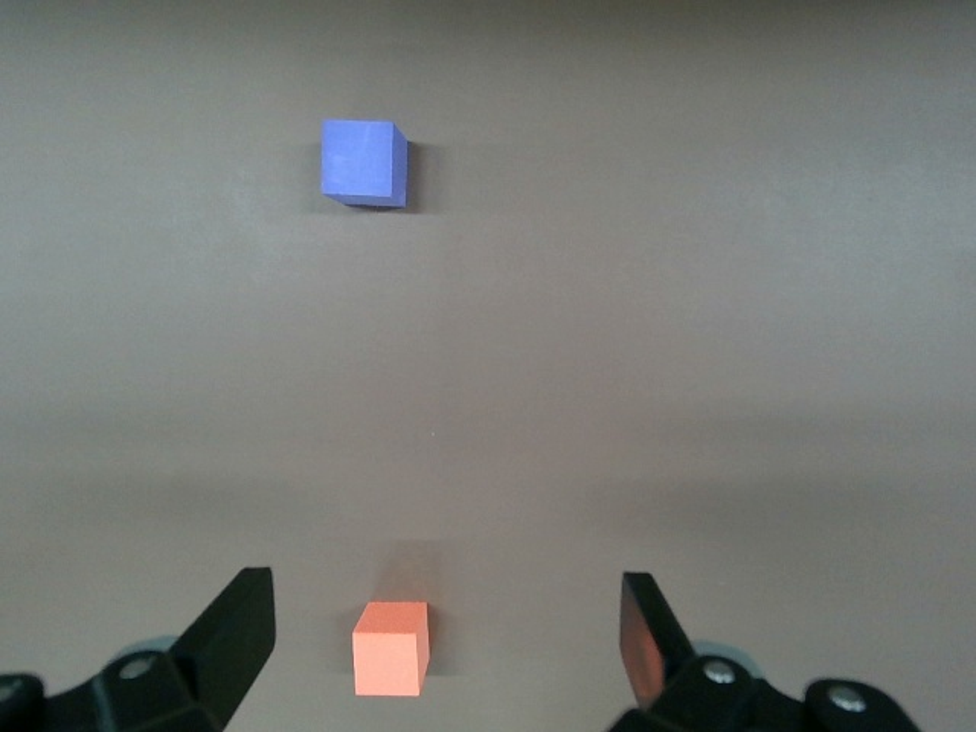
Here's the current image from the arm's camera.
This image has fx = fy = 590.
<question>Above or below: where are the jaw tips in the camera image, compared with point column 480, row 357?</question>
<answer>below</answer>
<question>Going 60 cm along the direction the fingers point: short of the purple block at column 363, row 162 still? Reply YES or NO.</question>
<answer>NO</answer>
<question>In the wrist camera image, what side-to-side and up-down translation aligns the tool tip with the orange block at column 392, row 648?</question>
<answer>left: 7.8 cm and down: 24.2 cm</answer>
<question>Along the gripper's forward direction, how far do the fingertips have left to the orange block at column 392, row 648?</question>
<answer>35.5 cm</answer>
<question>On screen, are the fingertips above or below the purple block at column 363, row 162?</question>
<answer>below</answer>
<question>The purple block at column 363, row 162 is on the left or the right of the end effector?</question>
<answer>left</answer>
